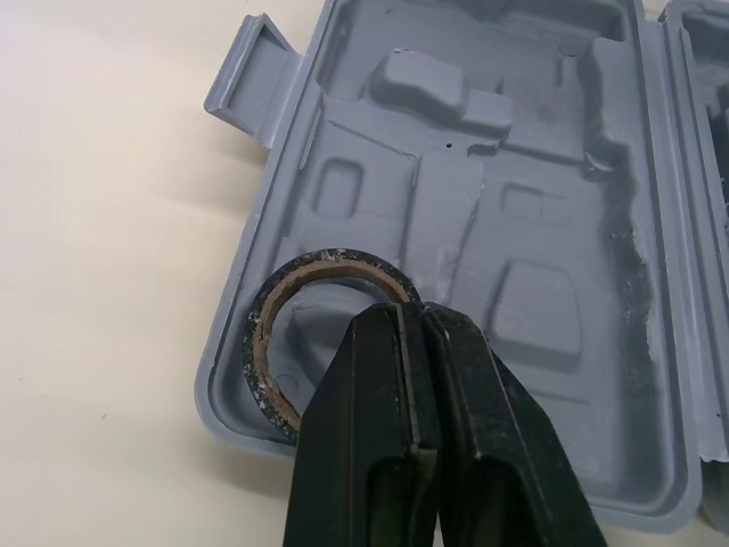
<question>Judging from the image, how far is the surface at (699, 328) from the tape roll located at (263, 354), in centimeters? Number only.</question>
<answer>11.5</answer>
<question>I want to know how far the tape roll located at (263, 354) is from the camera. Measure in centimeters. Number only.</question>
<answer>9.8</answer>
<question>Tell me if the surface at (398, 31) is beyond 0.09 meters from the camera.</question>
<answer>Yes.</answer>
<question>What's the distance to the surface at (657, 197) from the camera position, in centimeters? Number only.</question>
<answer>13.6</answer>
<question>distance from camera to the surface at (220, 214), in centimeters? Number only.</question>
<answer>14.9</answer>
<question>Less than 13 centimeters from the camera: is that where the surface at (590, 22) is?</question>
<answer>No.</answer>
